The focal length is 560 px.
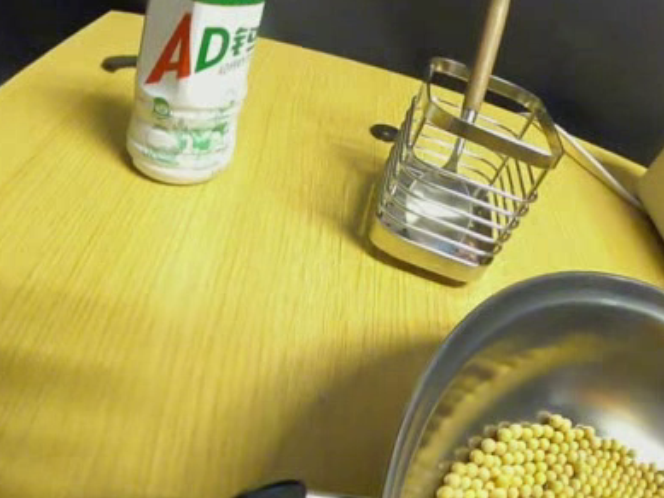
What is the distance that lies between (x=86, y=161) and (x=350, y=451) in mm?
224

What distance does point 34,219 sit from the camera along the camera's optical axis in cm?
23.9

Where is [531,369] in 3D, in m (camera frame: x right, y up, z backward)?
(0.086, -0.056, -0.220)

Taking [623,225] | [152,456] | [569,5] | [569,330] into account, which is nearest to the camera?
[152,456]

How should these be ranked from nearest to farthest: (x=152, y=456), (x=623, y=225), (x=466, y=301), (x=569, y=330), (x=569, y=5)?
1. (x=152, y=456)
2. (x=569, y=330)
3. (x=466, y=301)
4. (x=623, y=225)
5. (x=569, y=5)

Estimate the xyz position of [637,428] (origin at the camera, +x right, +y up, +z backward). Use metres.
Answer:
(0.155, -0.097, -0.232)

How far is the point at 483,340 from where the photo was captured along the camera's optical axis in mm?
186

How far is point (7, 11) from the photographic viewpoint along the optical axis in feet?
1.607

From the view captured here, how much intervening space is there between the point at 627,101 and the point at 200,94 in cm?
61.7

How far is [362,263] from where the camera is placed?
296 mm

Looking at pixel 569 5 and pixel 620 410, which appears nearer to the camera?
pixel 620 410

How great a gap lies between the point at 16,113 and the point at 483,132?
0.906ft

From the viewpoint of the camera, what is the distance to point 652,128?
669mm

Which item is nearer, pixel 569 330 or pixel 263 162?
pixel 569 330

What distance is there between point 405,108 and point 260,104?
148mm

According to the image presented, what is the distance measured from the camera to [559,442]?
218 millimetres

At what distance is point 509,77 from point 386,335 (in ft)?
1.652

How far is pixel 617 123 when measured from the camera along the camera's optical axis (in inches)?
26.25

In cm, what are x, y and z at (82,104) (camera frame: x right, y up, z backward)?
(-16.4, 11.3, -33.2)

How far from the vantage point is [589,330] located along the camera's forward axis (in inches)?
8.70

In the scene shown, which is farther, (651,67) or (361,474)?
(651,67)

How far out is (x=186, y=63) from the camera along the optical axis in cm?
24.5

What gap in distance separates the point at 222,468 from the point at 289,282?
11.3 cm
